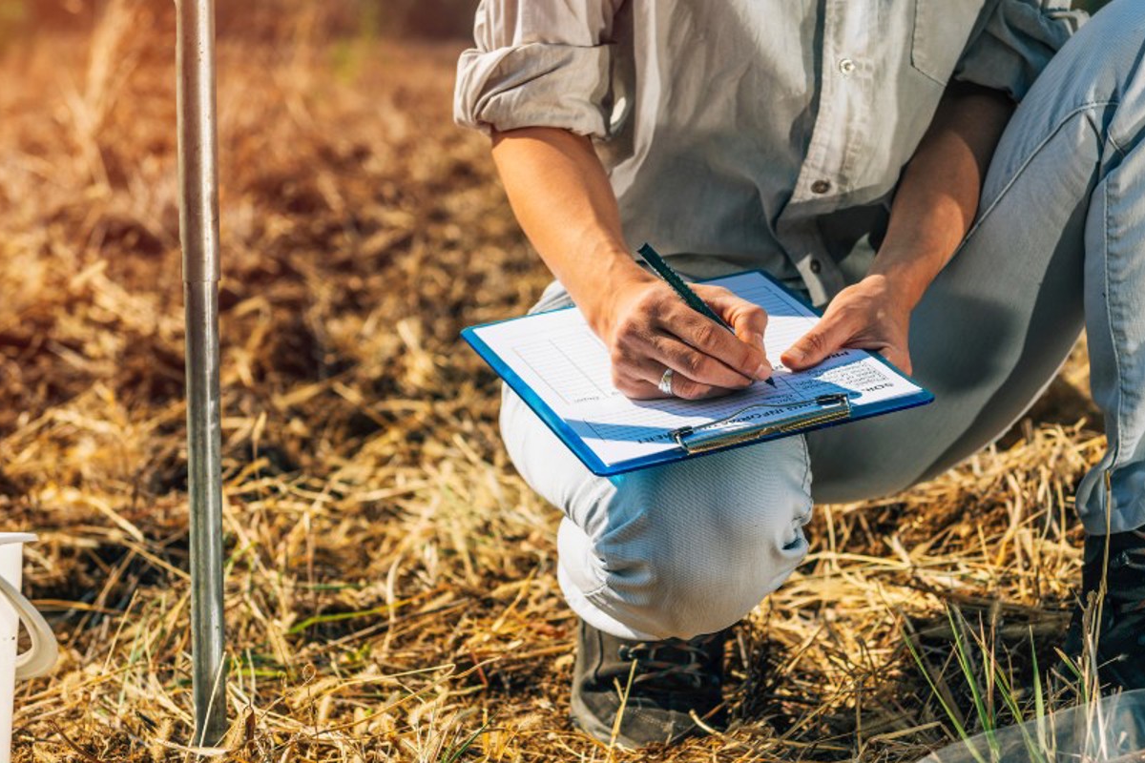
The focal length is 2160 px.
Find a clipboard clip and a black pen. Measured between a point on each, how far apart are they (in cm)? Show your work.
Clipboard clip: pixel (760, 423), depth ~ 142.5 cm
Black pen: pixel (686, 291), depth ~ 150.3 cm
Difference across the image ~ 10.3 cm
Depth difference = 150.3 - 142.5 = 7.8 cm
Straight-line distance = sqrt(difference across the image**2 + depth difference**2) = sqrt(10.3**2 + 7.8**2) = 12.9 cm
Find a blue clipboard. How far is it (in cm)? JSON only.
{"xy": [708, 432], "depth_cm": 141.4}
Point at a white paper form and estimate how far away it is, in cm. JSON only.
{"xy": [651, 423], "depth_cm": 144.4}
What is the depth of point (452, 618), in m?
1.932
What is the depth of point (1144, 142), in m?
1.561
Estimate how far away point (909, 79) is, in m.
1.708
